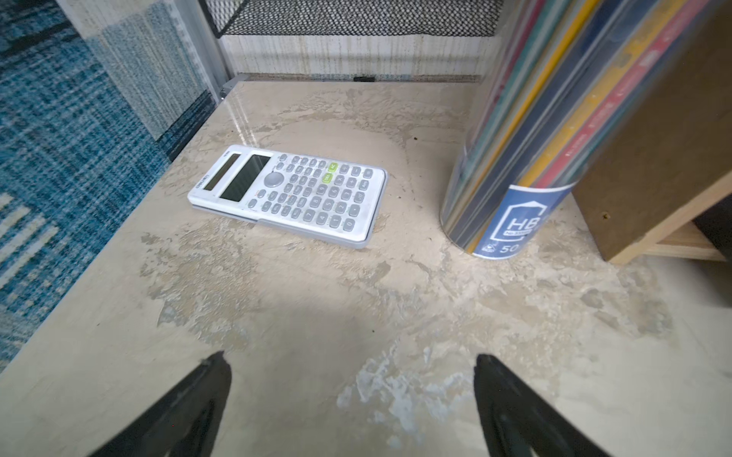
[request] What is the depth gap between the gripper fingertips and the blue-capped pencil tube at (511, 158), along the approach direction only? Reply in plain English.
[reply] 7.0 cm forward.
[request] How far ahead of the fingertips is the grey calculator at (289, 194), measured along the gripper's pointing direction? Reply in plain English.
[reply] Approximately 15.0 cm.
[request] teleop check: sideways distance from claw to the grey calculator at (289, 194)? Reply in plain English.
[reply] From here, 5.8 cm left.
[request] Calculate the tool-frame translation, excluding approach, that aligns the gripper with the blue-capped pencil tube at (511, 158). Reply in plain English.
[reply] It's 8.1 cm right and 5.6 cm up.
